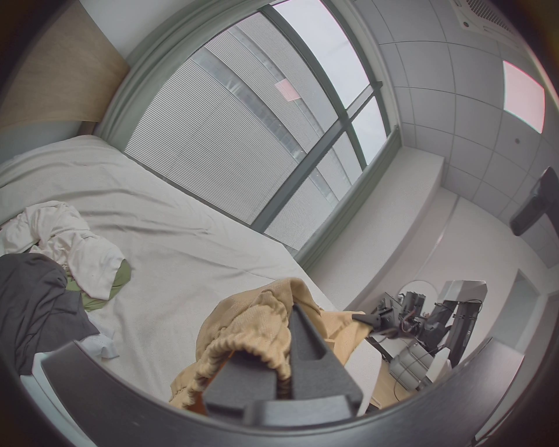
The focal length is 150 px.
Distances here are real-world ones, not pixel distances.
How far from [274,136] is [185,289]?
4.367ft

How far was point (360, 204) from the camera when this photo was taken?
201.4 cm

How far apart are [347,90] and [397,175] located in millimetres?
1398

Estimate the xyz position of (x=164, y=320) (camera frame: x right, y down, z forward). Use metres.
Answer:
(-0.253, 0.215, 0.246)

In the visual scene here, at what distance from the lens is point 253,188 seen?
1.389 m

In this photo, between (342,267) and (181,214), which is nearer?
(181,214)

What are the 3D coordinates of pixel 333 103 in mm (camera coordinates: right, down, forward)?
(592, -1289, 1300)

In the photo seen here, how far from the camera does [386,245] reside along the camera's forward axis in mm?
1649

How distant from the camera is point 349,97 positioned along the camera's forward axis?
1373 mm

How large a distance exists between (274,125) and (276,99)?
0.235 m

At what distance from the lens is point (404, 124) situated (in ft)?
5.238

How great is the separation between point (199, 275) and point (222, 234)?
41.4 centimetres

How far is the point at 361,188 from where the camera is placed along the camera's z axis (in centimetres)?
185.5

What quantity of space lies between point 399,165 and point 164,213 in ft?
9.404

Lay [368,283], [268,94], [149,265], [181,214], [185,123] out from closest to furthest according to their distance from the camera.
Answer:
1. [149,265]
2. [181,214]
3. [185,123]
4. [268,94]
5. [368,283]

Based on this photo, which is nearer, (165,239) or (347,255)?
(165,239)

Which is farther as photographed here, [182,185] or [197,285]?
[182,185]

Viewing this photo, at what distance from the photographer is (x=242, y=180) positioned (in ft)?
4.243

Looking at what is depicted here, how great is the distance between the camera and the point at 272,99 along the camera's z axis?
1.055 metres

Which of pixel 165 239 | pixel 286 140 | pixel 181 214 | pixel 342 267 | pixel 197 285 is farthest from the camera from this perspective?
pixel 342 267

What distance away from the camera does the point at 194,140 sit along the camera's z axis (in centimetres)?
93.5

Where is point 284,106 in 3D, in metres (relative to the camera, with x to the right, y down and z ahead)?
(0.053, -1.040, 1.137)

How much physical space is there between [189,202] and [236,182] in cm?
49.0
